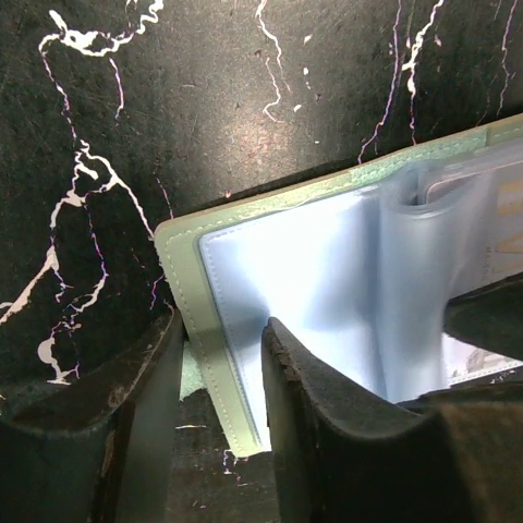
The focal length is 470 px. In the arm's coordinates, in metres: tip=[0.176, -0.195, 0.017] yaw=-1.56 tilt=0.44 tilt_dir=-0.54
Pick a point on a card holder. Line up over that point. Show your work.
Card holder: at (342, 255)
Going straight down, the gripper lands at: (219, 321)
Offset right in the image ≈ 0.040 m
Offset up in the image ≈ 0.020 m
Image right, in the arm's axes = (cos(yaw), sin(yaw)) = (cos(-1.56), sin(-1.56)) = (0.011, -1.000)
Image up, in the arm's axes = (-sin(yaw), cos(yaw)) = (1.000, 0.011)
Move = offset right × image right + offset up × image up = 0.040 × (0.011, -1.000) + 0.020 × (1.000, 0.011) = (0.020, -0.040) m
New position = tip + move = (0.176, -0.195) + (0.020, -0.040) = (0.196, -0.235) m
Distance to move = √(0.020² + (-0.040)²) = 0.045 m
Lined up before moving (within 0.02 m)? 0.045 ≥ 0.02, so no
